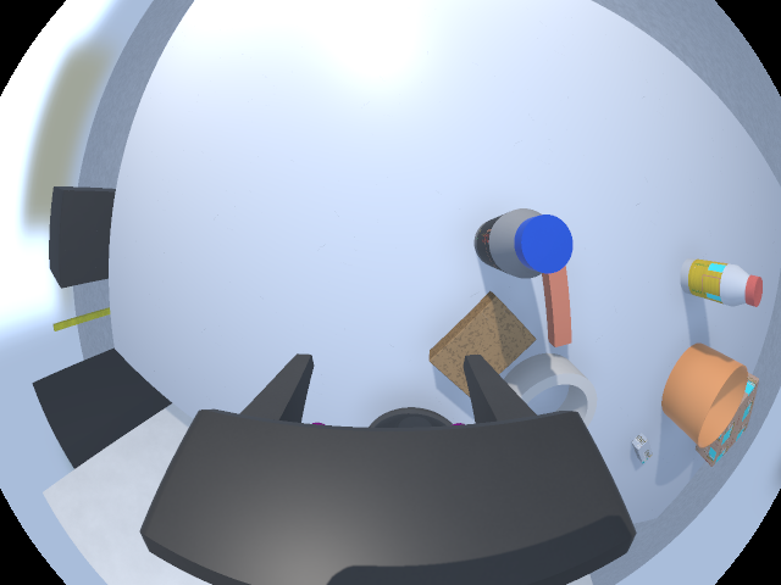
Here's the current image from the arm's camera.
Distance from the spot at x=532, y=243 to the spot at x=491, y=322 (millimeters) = 113
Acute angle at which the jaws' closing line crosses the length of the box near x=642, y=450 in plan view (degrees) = 47
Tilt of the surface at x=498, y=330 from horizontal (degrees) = 0
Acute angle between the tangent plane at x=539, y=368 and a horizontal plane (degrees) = 90
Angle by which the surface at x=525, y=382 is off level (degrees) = 89
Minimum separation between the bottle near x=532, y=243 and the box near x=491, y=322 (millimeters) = 22
